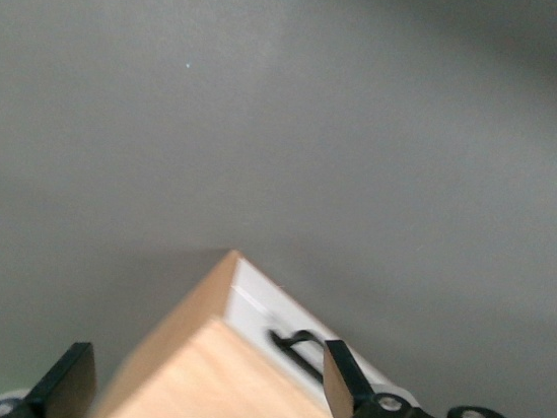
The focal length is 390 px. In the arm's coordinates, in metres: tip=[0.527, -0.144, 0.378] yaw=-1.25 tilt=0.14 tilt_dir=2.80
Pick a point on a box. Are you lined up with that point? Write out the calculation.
Box: at (212, 397)
Going straight down, the gripper lands at: (252, 207)
Offset right in the image: about -0.030 m
Offset up in the image: about -0.147 m
Image right, in the arm's axes = (cos(yaw), sin(yaw)) = (cos(-1.25), sin(-1.25)) = (0.315, -0.949)
Image up, in the arm's axes = (-sin(yaw), cos(yaw)) = (0.949, 0.315)
Move = offset right * image right + offset up * image up = -0.030 * (0.315, -0.949) + (-0.147) * (0.949, 0.315) = (-0.149, -0.018) m
Target = tip + move = (0.527, -0.144) + (-0.149, -0.018) = (0.378, -0.162) m
Length of the move = sqrt((-0.149)^2 + (-0.018)^2) = 0.150 m
Lined up (within 0.02 m)? 0.150 >= 0.02, so no
